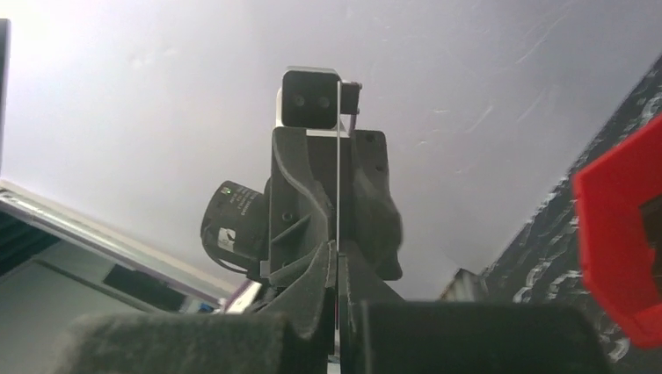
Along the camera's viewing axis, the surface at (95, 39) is 66.6 centimetres out.
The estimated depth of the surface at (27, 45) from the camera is 69.2 centimetres.
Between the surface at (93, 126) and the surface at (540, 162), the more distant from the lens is the surface at (93, 126).
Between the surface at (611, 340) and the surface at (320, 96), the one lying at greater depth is the surface at (611, 340).
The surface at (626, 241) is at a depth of 36.7 centimetres.
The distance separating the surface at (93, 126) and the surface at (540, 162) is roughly 81.0 centimetres.
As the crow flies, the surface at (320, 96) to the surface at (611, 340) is 37.3 centimetres.
